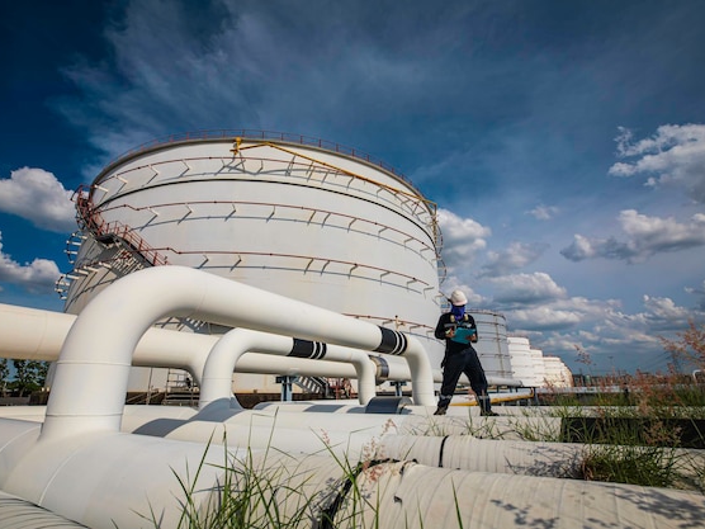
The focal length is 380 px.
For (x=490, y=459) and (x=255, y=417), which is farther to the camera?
(x=255, y=417)

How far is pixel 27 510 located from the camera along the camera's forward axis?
1556mm

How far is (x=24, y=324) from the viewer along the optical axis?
505cm

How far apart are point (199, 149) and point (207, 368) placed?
705 inches

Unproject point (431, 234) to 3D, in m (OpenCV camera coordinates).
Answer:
(5.69, -2.20, 27.79)

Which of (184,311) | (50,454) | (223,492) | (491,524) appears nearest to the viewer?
(491,524)

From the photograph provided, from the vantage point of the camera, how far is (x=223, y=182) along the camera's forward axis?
1923 centimetres

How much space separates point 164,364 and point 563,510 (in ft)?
27.1

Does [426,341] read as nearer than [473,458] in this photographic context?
No

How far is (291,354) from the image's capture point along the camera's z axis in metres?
8.10

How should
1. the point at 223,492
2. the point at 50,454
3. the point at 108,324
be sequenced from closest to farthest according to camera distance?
the point at 223,492 < the point at 50,454 < the point at 108,324

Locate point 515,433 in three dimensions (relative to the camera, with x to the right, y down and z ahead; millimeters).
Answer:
(1384, 1435, 3299)

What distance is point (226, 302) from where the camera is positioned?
324 cm

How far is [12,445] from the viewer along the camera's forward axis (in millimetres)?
2326

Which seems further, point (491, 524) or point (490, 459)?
point (490, 459)

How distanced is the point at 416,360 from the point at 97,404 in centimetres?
561

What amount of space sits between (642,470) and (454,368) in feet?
12.0

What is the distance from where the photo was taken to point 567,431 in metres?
3.03

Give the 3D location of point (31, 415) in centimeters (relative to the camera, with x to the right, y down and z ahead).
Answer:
(-483, 227, 562)

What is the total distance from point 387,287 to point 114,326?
1794 cm

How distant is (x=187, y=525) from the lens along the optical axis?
149cm

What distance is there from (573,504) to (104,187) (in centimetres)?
2661

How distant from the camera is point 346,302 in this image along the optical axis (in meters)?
18.4
